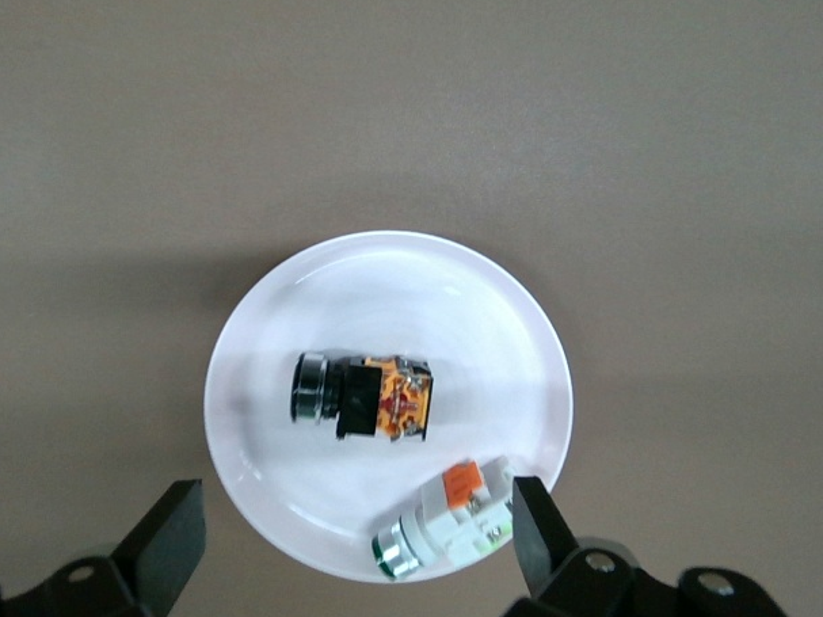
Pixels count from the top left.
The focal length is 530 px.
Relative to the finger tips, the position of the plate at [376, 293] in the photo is higher.
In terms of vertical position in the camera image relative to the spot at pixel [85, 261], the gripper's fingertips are further down.
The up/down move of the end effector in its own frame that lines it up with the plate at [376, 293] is 5 cm up.
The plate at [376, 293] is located 12 cm from the end effector's fingertips.
